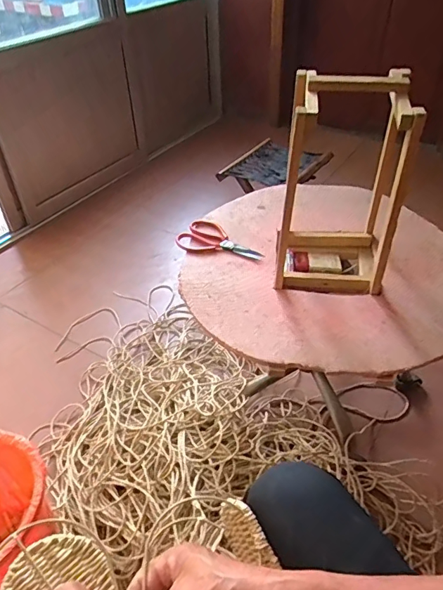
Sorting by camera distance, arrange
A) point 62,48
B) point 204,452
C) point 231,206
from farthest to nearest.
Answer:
point 62,48, point 231,206, point 204,452

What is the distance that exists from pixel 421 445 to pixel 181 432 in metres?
0.54

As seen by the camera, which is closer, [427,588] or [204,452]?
[427,588]

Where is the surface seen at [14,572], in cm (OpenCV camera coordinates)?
(-22.1, 29.7, 48.8)

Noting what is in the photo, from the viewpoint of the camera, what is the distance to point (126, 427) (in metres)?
1.00

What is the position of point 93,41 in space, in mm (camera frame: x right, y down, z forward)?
(-454, -898, 1615)

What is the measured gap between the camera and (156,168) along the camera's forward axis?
1992mm

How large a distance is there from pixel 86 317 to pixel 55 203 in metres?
0.61

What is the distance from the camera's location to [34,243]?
1.63 m

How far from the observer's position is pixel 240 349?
75.0cm

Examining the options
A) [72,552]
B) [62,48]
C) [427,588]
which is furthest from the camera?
[62,48]

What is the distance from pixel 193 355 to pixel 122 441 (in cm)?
32.7

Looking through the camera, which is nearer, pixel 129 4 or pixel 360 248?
pixel 360 248

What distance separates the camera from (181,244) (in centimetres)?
94.3

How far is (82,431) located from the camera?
104.0 centimetres

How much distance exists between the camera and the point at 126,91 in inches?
71.19

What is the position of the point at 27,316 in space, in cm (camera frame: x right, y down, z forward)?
(-59.0, 6.5, 138.8)

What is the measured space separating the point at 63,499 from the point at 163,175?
142.1 cm

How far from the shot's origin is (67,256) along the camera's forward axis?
1.55 metres

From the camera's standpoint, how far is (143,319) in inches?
51.52

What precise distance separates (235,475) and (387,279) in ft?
1.57

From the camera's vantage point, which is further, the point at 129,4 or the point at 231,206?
the point at 129,4

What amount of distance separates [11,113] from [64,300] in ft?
2.10
